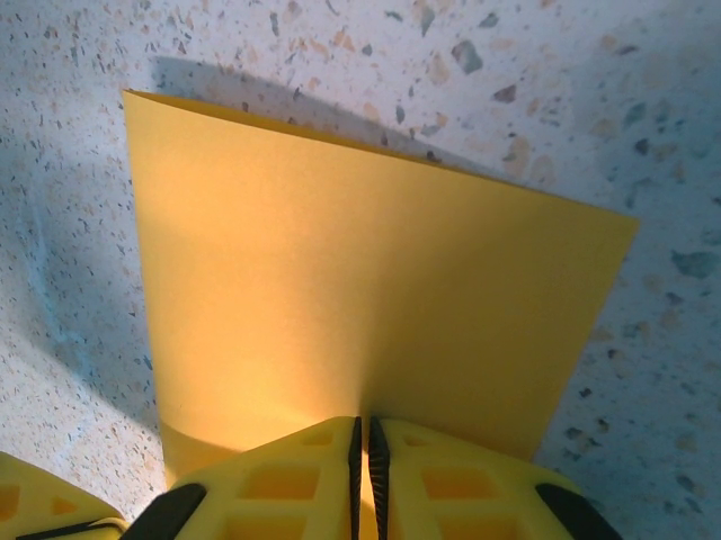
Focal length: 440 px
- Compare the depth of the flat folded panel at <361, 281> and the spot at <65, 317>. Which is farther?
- The spot at <65, 317>.
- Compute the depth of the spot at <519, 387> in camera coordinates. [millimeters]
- ~71mm.
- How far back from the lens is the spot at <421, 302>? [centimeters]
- ~7.4cm.
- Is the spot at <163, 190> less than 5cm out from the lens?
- No.
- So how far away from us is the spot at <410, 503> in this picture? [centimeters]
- ~5.8cm.
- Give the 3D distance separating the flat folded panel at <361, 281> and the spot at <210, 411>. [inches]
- ~2.7in.
